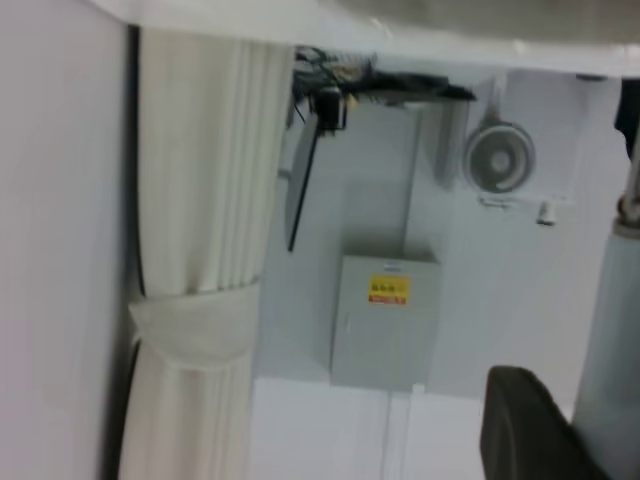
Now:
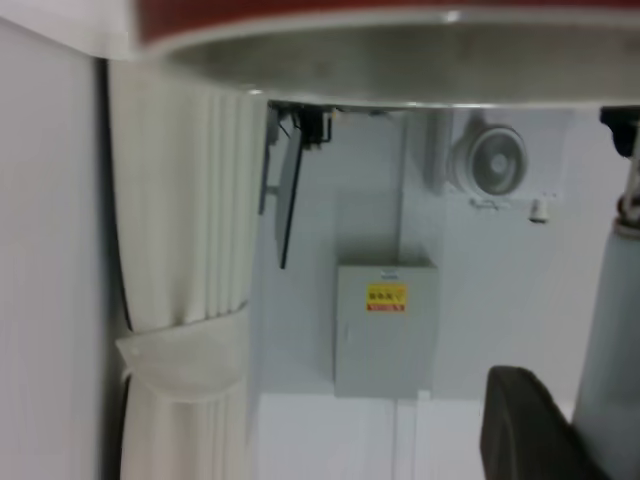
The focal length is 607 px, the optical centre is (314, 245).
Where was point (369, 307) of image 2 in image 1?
[371, 298]
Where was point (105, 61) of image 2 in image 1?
[137, 29]
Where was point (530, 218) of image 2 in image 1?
[538, 220]
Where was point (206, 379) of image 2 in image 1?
[214, 349]
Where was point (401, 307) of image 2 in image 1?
[403, 300]
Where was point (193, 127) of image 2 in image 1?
[219, 99]
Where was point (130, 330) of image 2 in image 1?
[143, 296]
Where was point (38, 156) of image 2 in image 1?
[69, 115]
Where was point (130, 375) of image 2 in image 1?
[140, 339]
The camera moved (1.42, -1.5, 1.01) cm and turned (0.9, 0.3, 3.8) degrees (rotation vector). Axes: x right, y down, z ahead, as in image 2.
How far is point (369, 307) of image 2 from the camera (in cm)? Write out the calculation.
Match in image 1: (371, 298)
Lens distortion: small
Without the rotation = (371, 298) rotated by (-0.9, -0.3, -3.8) degrees = (372, 304)
Parallax in x = 372 − 369 = 3 px, too small to triangulate
Estimated depth ≈ 315.6 cm
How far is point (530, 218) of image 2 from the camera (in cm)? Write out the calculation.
Match in image 1: (538, 220)
Lens distortion: small
Without the rotation = (538, 220) rotated by (-0.9, -0.3, -3.8) degrees = (532, 215)
Parallax in y = 215 − 218 = -3 px, too small to triangulate
Estimated depth ≈ 304.7 cm
